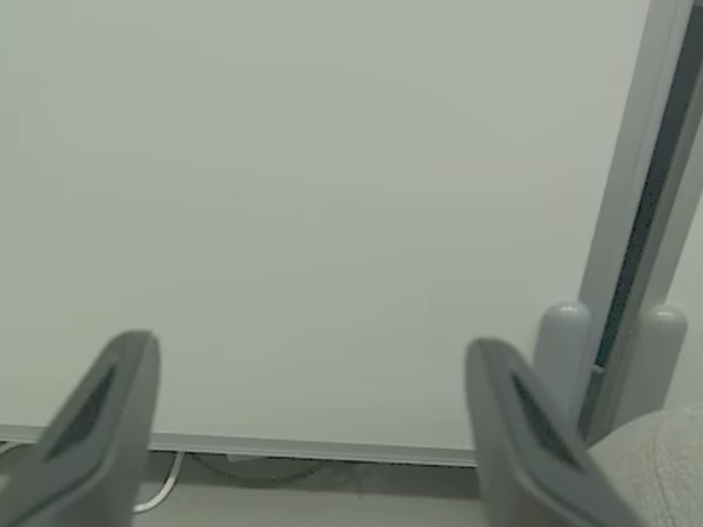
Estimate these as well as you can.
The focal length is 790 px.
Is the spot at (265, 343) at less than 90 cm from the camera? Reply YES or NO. YES
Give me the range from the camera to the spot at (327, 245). 62.2 cm
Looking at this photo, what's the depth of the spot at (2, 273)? 62.9 cm
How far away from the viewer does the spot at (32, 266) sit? 62.7 cm
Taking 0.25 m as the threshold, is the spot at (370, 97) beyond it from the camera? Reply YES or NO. YES
